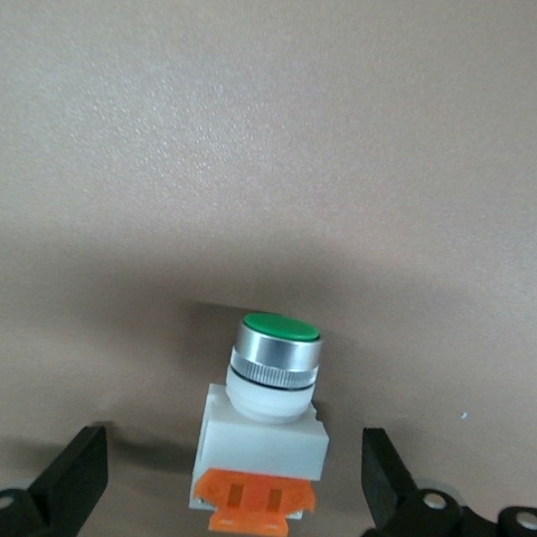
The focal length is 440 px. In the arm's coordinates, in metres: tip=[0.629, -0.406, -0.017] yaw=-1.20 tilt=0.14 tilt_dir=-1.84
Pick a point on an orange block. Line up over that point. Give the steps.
Orange block: at (253, 502)
Spot straight below the gripper: (235, 437)
Offset right in the image ~ 0.003 m
Offset up in the image ~ 0.000 m
Image right, in the arm's axes = (cos(yaw), sin(yaw)) = (cos(-1.20), sin(-1.20)) = (0.362, -0.932)
Image up, in the arm's axes = (-sin(yaw), cos(yaw)) = (0.932, 0.362)
Move = offset right * image right + offset up * image up = 0.003 * (0.362, -0.932) + 0.000 * (0.932, 0.362) = (0.001, -0.003) m
Goal = tip + move = (0.629, -0.406) + (0.001, -0.003) = (0.630, -0.409) m
Distance to move = sqrt(0.001**2 + (-0.003)**2) = 0.003 m
Lined up before moving (within 0.02 m)? 0.003 < 0.02, so yes
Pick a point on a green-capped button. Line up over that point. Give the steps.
Green-capped button: at (273, 324)
Spot straight below the gripper: (235, 437)
Offset right in the image ~ 0.012 m
Offset up in the image ~ 0.049 m
Image right, in the arm's axes = (cos(yaw), sin(yaw)) = (cos(-1.20), sin(-1.20)) = (0.362, -0.932)
Image up, in the arm's axes = (-sin(yaw), cos(yaw)) = (0.932, 0.362)
Move = offset right * image right + offset up * image up = 0.012 * (0.362, -0.932) + 0.049 * (0.932, 0.362) = (0.050, 0.007) m
Goal = tip + move = (0.629, -0.406) + (0.050, 0.007) = (0.679, -0.399) m
Distance to move = sqrt(0.050**2 + 0.007**2) = 0.050 m
Lined up before moving (within 0.02 m)? 0.050 >= 0.02, so no
